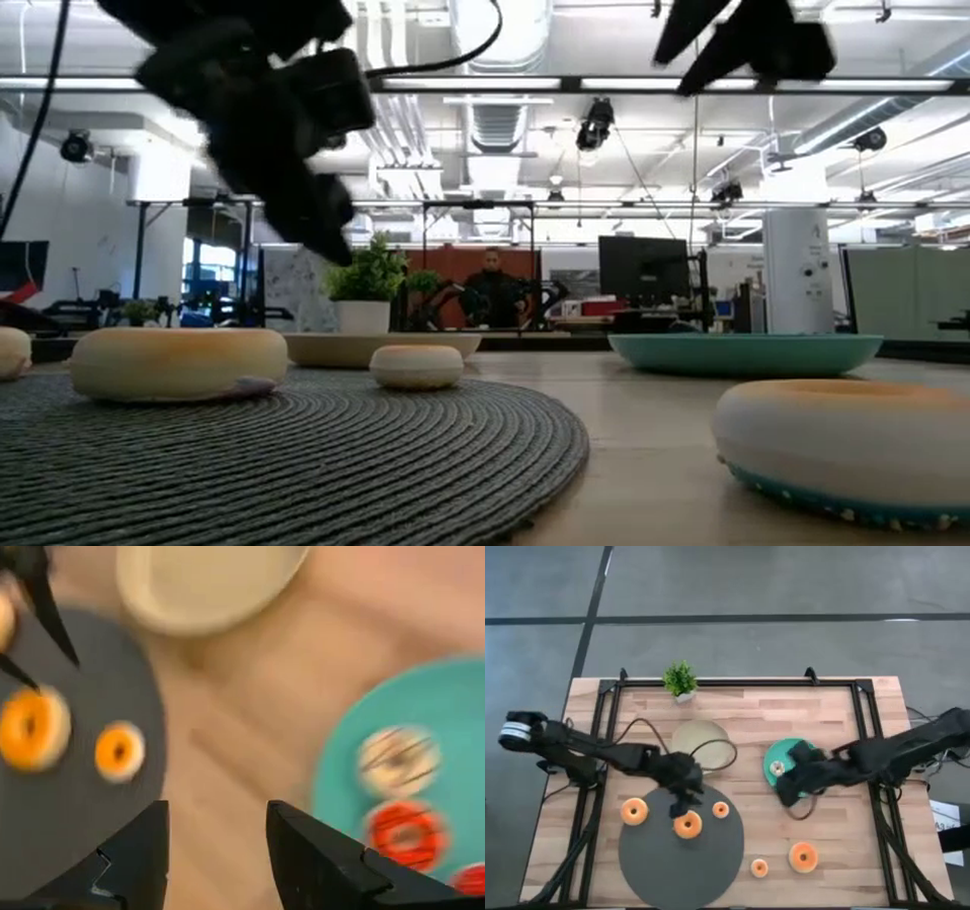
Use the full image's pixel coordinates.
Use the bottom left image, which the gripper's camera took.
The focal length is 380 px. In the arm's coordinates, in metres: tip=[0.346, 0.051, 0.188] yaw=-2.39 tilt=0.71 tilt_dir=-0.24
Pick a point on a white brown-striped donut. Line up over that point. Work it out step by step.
White brown-striped donut: pixel (399, 758)
Going straight down, the gripper lands at: (316, 833)
Gap right in the image ~ 0.059 m
Gap up in the image ~ 0.048 m
Image right, in the arm's axes = (cos(yaw), sin(yaw)) = (cos(-2.39), sin(-2.39)) = (-0.731, -0.683)
Image up, in the arm's axes = (-sin(yaw), cos(yaw)) = (0.683, -0.731)
Move = gap right * image right + gap up * image up = 0.059 * (-0.731, -0.683) + 0.048 * (0.683, -0.731) = (-0.010, -0.075) m
Goal = tip + move = (0.346, 0.051) + (-0.010, -0.075) = (0.336, -0.024) m
Length of the move = sqrt((-0.010)**2 + (-0.075)**2) = 0.076 m
Lined up to begin with (within 0.02 m)? 0.076 >= 0.02, so no
